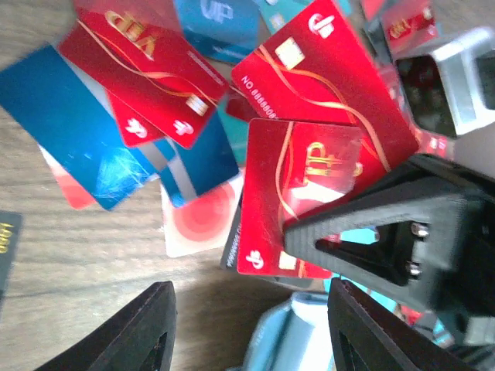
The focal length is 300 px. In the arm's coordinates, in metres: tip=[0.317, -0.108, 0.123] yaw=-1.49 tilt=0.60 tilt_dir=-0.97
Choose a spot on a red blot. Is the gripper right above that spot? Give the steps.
Red blot: pixel (200, 223)
Where the gripper would land: (158, 220)
Offset right in the picture ≈ 0.028 m
Offset up in the picture ≈ -0.006 m
Picture right, in the arm's axes = (cos(yaw), sin(yaw)) = (cos(-1.49), sin(-1.49)) = (0.081, -0.997)
Picture up, in the arm's axes = (-sin(yaw), cos(yaw)) = (0.997, 0.081)
Move = offset right × picture right + offset up × picture up = 0.028 × (0.081, -0.997) + (-0.006) × (0.997, 0.081) = (-0.004, -0.028) m
Goal = tip + move = (0.317, -0.108) + (-0.004, -0.028) = (0.313, -0.136) m
Distance to move = √((-0.004)² + (-0.028)²) = 0.028 m
Lined up (within 0.02 m)? 0.028 ≥ 0.02, so no
